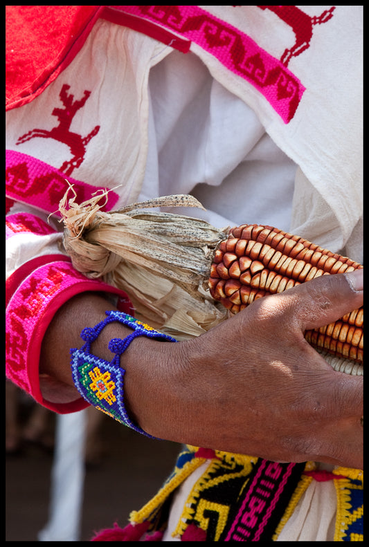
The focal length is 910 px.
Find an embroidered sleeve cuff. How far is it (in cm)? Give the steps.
Pixel: (37, 317)
Edge pixels: (25, 390), (57, 256)
Span in pixels = sqrt((57 - 25)^2 + (390 - 256)^2) = 138 px
True span ≈ 7.8 cm
Distance = focal length * true span / span in pixels = 910 * 7.8 / 138 = 51.4 cm
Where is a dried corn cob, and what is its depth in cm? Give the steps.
Pixel: (280, 272)
Edge pixels: (221, 242), (361, 329)
Span in pixels = sqrt((361 - 221)^2 + (329 - 242)^2) = 165 px
True span ≈ 8.5 cm
Distance = focal length * true span / span in pixels = 910 * 8.5 / 165 = 46.9 cm
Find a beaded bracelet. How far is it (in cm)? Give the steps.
Pixel: (105, 372)
Edge pixels: (100, 409), (118, 311)
Span in pixels = sqrt((118 - 100)^2 + (409 - 311)^2) = 100 px
True span ≈ 5.3 cm
Distance = focal length * true span / span in pixels = 910 * 5.3 / 100 = 48.2 cm
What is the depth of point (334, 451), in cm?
44.3
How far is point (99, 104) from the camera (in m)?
0.541
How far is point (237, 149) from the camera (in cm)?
54.7
